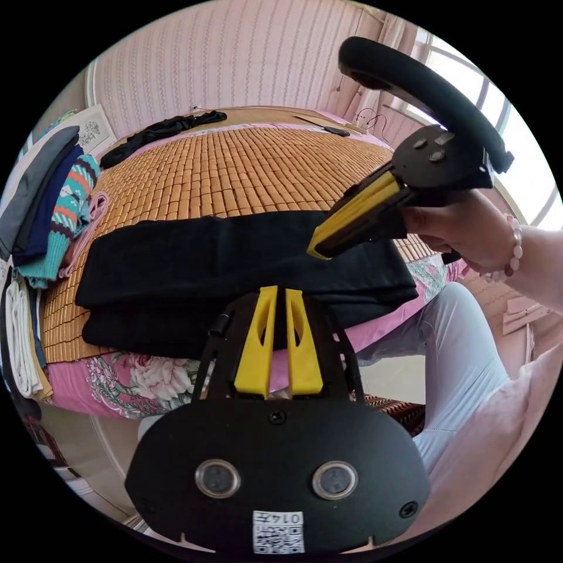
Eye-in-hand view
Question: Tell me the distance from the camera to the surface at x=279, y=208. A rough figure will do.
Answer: 14 in

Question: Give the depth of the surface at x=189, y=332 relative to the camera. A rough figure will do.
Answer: 8 in

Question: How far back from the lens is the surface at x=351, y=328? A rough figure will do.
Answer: 11 in

